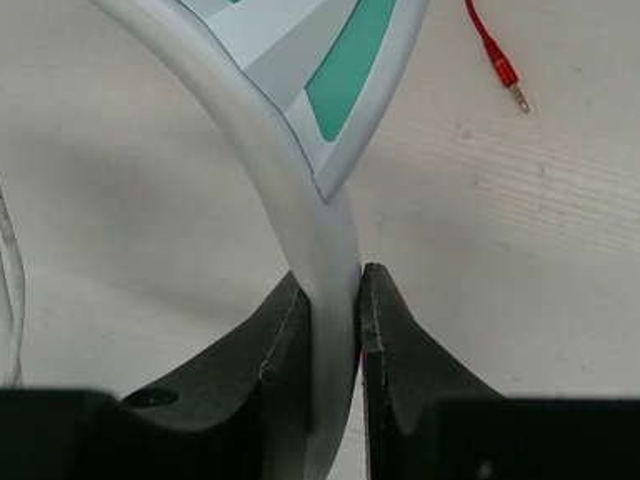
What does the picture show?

A dark gripper is holding a curved, pale grey object with a teal-patterned panel above a pale surface.

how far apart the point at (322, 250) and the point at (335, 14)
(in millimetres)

41

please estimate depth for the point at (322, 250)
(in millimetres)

119

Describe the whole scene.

A dark two-jawed gripper holds a curved, pale grey object with a panel of white, grey and teal shapes. Behind it is a pale, wood-grained surface. A red cable with a metal plug lies at the upper right, and a white cord is at the left edge.

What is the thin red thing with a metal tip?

It is a red cable ending in an audio-style plug.

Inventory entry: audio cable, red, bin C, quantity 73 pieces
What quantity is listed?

The listed quantity is 73 pieces.

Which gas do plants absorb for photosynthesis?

Carbon dioxide

